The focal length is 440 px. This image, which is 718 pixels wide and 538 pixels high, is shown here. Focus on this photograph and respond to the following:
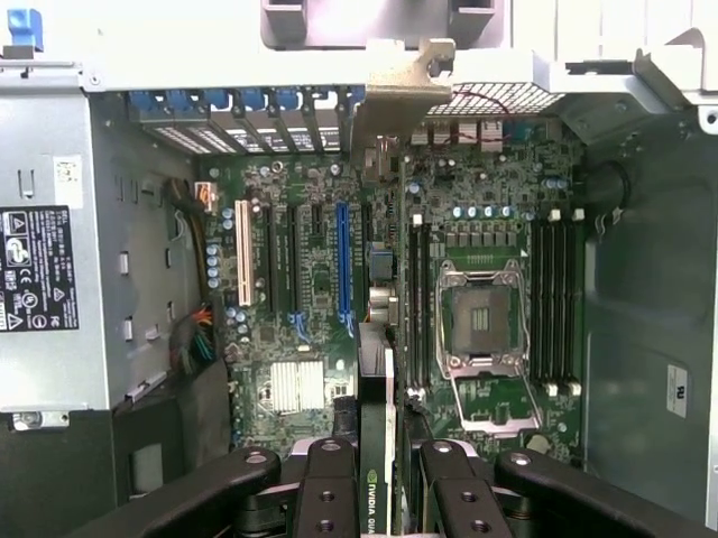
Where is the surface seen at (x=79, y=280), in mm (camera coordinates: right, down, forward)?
(-145, 3, 228)

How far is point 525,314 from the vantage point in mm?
381

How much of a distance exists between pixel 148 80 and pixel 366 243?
0.671 feet

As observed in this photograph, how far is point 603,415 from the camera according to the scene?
0.359 meters

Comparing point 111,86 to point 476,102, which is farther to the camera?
point 476,102

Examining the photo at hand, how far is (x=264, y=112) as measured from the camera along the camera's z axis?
0.259 metres

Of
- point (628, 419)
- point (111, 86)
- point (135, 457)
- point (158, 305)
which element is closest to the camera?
point (111, 86)

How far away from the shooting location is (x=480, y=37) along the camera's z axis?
380 mm

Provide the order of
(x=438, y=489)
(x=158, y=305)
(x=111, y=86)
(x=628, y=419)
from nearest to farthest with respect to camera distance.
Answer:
(x=438, y=489) → (x=111, y=86) → (x=158, y=305) → (x=628, y=419)

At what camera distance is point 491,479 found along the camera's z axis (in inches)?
3.87

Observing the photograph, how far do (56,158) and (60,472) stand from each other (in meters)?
0.166

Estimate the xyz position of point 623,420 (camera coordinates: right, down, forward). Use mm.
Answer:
(201, 111, 331)

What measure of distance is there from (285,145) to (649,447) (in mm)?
337

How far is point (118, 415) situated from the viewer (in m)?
0.236

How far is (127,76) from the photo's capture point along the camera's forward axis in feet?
0.710

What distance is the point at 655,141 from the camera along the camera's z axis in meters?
0.279

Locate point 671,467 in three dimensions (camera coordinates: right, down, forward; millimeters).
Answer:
(196, 122, 273)

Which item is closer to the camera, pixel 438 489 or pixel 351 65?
pixel 438 489

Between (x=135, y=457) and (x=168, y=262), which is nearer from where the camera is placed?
(x=135, y=457)

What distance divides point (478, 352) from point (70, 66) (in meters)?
0.342

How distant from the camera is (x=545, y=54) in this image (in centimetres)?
38.8

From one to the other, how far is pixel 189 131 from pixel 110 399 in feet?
0.553

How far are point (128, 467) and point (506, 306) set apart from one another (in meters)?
0.300
